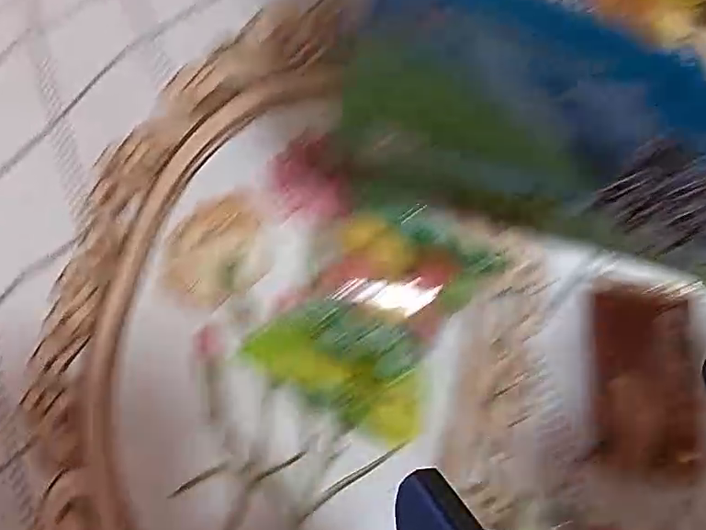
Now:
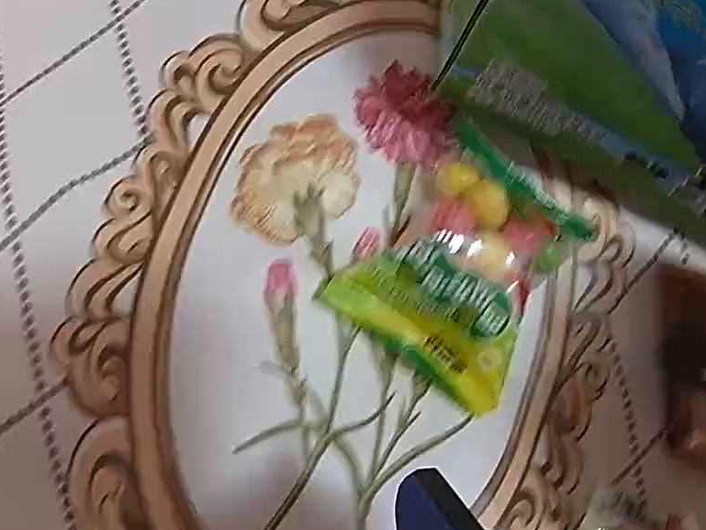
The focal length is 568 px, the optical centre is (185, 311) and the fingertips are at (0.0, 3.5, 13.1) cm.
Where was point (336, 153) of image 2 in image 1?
[254, 221]
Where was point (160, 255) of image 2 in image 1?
[104, 328]
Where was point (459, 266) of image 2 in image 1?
[357, 318]
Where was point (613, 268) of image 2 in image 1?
[534, 293]
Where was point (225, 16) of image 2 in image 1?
[152, 105]
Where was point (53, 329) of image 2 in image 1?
[19, 397]
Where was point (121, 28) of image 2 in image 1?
[64, 124]
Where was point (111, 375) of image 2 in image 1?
[69, 433]
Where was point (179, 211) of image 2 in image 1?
[118, 288]
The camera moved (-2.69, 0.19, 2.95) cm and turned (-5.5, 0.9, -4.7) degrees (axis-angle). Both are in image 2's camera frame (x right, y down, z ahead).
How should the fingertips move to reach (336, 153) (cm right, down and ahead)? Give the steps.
Match in image 1: (254, 221)
Lens distortion: too large to triangulate
Depth ~ 19.3 cm
Right of the camera ~ 5.4 cm
Down from the camera ~ -5.7 cm
Offset = (right, down, depth) - fingertips = (5.4, -5.7, 19.3) - (0.0, 3.5, 13.1) = (5.4, -9.2, 6.2) cm
Between the fingers? no
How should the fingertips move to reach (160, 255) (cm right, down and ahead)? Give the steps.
Match in image 1: (104, 328)
Lens distortion: small
Corrected for the turn = (104, 328) rotated by (5.5, -0.9, 4.7) degrees = (96, 266)
Disparity in x = 96 - 160 = -64 px
Pixels from centre = 96 - 185 = -89 px
Depth = (focal length * move right - pixels from centre * move ahead) / disparity = (568 * (-2.69) - (-89) * 2.95) / (-64) = (-1527.92 - (-262.55)) / (-64) = -1265.37 / (-64) = 19.8 cm
Right of the camera = (x - centre x) * depth / focal length = (160 - 185) * 19.8 / 568 = -0.9 cm
Down from the camera = (y - centre y) * depth / focal length = (255 - 311) * 19.8 / 568 = -2.0 cm
Offset = (right, down, depth) - fingertips = (-0.9, -2.0, 19.8) - (0.0, 3.5, 13.1) = (-0.9, -5.5, 6.7) cm
Between the fingers? no
